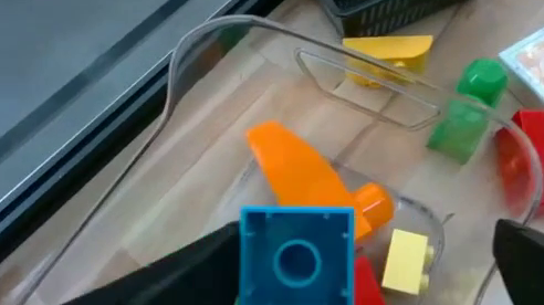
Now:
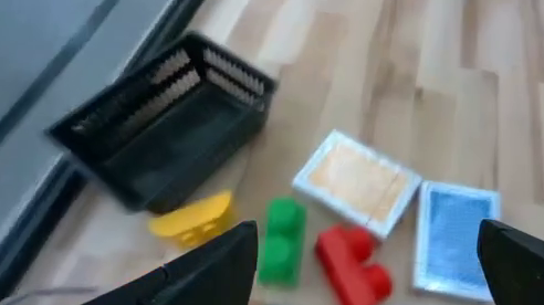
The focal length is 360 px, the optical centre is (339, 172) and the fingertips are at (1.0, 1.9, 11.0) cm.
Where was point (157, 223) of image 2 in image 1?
[351, 43]
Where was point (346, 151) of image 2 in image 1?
out of view
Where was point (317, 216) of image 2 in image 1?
[512, 99]
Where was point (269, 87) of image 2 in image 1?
out of view
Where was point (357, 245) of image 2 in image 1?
out of view
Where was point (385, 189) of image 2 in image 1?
out of view
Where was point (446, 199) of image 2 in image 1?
out of view
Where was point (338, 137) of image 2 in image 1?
out of view
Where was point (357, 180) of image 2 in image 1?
out of view
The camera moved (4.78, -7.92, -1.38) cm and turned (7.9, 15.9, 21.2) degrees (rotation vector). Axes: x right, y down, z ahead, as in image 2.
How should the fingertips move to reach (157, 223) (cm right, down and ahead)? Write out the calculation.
In image 1: (351, 43)
Lens distortion: small
Without the rotation = (351, 43) rotated by (-7.9, -15.9, -21.2) degrees = (213, 114)
Parallax in y = 114 - 223 = -109 px
Pixels from centre = 114 - 172 = -58 px
Depth = (focal length * move down - pixels from centre * move ahead) / parallax = (360 * (-7.92) - (-58) * (-1.38)) / (-109) = (-2851.2 - 80.04) / (-109) = -2931.24 / (-109) = 26.9 cm
Right of the camera = (x - centre x) * depth / focal length = (157 - 339) * 26.9 / 360 = -13.6 cm
Down from the camera = (y - centre y) * depth / focal length = (223 - 172) * 26.9 / 360 = 3.8 cm
From the fingertips = (right, down, depth) - fingertips = (-13.6, 3.8, 26.9) - (1.0, 1.9, 11.0) = (-14.6, 1.9, 15.9) cm
Is that point where the fingertips would close? no
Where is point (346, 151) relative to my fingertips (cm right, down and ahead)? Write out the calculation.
In image 1: out of view, so can't triangulate
Depth ~ 31.7 cm
Right of the camera = (x - centre x) * depth / focal length = (346 - 339) * 31.7 / 360 = 0.6 cm
Down from the camera = (y - centre y) * depth / focal length = (151 - 172) * 31.7 / 360 = -1.8 cm
From the fingertips = (right, down, depth) - fingertips = (0.6, -1.8, 31.7) - (1.0, 1.9, 11.0) = (-0.4, -3.7, 20.7) cm
Is that point where the fingertips would close? no
